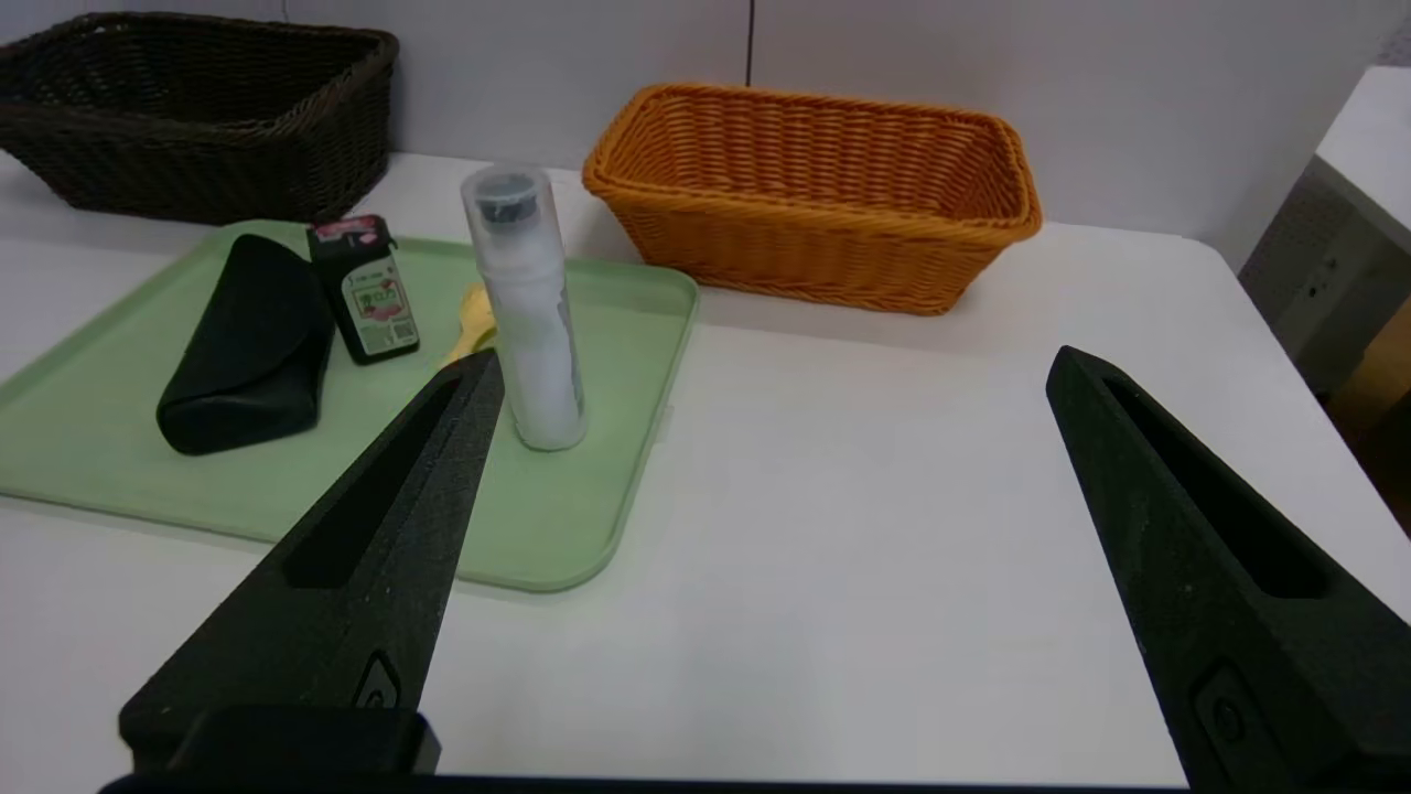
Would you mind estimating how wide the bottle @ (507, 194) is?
About 0.034 m.
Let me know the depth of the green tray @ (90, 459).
About 0.386 m.
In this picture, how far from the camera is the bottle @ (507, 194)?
About 0.295 m.
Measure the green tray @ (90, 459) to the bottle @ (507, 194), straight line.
About 0.294 m.
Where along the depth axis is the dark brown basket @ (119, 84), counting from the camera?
About 0.630 m.
